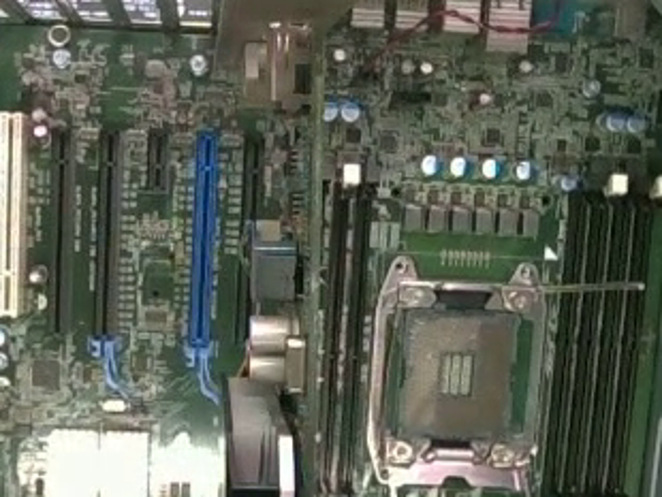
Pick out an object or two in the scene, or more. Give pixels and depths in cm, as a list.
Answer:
- motherboard (120, 472): 36.0 cm

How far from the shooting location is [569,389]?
1.280 feet

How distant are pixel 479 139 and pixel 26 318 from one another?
212 mm

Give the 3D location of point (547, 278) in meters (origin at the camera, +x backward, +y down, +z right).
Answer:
(-0.387, 0.014, 0.095)

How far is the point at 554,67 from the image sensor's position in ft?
1.252

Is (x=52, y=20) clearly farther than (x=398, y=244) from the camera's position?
No

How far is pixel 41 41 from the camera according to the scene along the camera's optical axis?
349mm

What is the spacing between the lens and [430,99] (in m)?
0.370

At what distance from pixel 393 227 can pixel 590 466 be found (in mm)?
142

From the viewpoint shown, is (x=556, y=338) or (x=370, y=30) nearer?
(x=370, y=30)

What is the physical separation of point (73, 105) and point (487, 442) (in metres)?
0.236

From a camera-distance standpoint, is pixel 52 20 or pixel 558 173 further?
pixel 558 173

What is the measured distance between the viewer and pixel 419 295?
0.373 meters

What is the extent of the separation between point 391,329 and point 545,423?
8.3 centimetres

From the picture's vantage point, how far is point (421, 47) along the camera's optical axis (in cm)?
37.0

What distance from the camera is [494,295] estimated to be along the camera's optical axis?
15.07 inches

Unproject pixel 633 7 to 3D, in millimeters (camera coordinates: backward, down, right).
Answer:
(-357, -96, 119)

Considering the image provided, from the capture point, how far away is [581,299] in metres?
0.389
